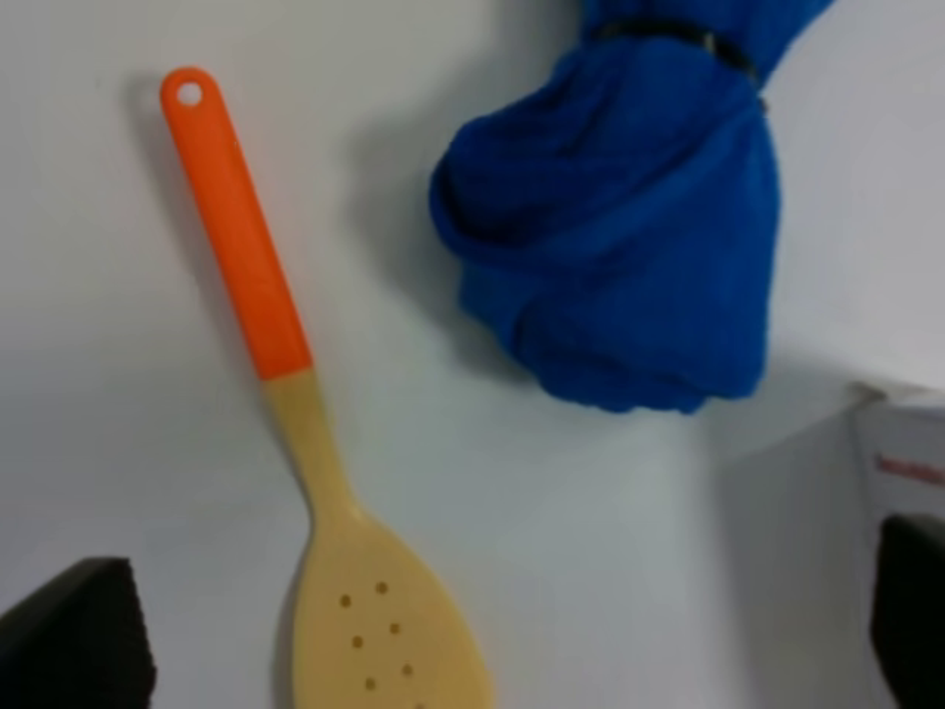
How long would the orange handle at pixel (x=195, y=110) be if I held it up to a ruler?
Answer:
7.6 cm
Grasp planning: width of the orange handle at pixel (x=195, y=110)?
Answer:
1.4 cm
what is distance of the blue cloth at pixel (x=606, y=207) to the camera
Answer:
19.8 cm
